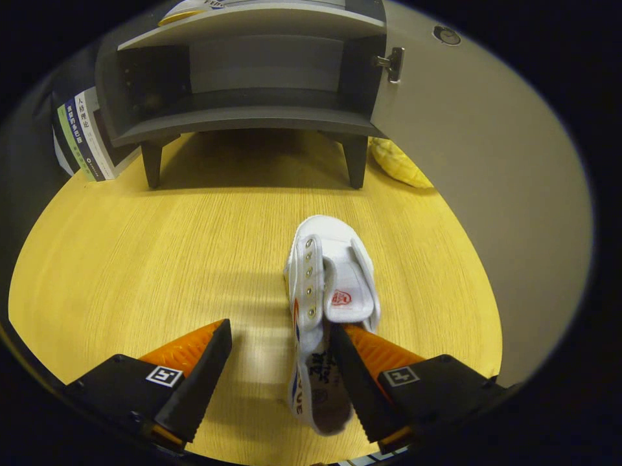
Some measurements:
Operator: Could you check if the wooden table at (137, 259) is closer to the camera than 89 mm?
Robot: No.
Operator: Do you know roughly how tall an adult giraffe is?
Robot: About 4 to 6 metres
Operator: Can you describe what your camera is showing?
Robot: My gripper with orange and black fingers is at a white lace-up style shoe on a light wooden surface, with a small grey shelf on legs behind it, books to the left and something yellow to the right.
Operator: For this image, is the camera closer to the surface at (209, 355) or not, when compared with the surface at (409, 338)?
Robot: Yes.
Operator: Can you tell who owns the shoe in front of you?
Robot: No, I can't tell who owns it from a photo.
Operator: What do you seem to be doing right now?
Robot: I seem to be picking up or placing a white shoe with my gripper.
